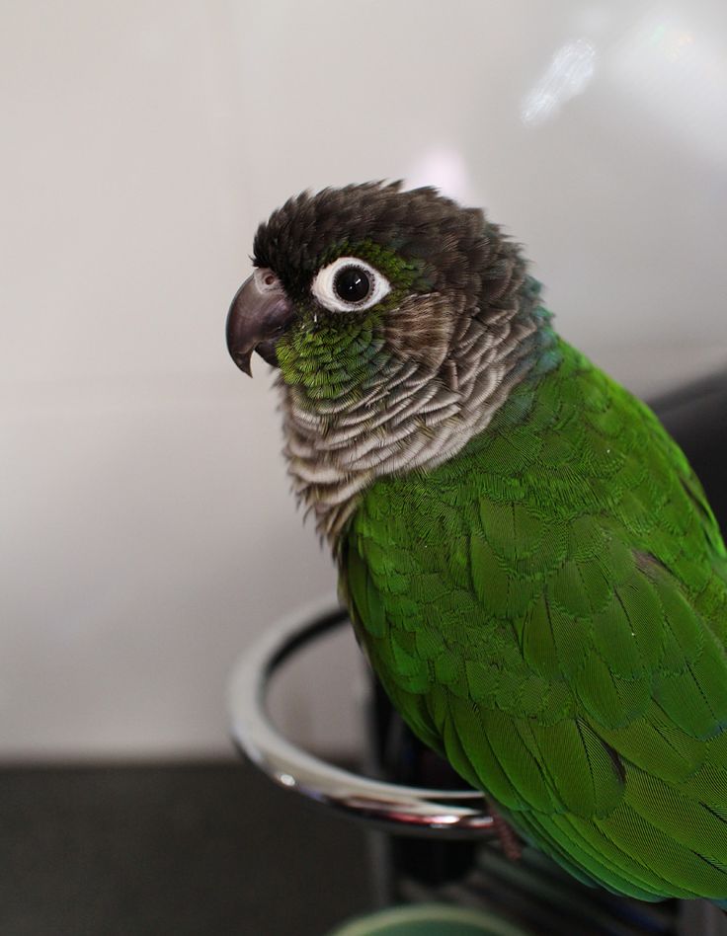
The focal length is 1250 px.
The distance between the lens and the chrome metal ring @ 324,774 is 28.5 cm.
